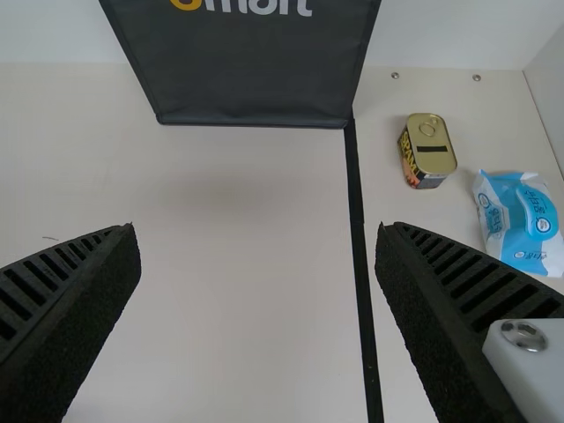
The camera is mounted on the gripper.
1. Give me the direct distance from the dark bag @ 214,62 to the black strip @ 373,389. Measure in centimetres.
43.7cm
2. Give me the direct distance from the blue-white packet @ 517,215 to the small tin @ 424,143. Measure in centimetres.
14.6cm
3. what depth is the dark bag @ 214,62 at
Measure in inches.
17.2in
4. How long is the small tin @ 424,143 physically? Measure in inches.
4.3in
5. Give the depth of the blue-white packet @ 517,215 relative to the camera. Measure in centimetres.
41.5cm
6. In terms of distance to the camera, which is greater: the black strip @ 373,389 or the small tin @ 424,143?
The small tin
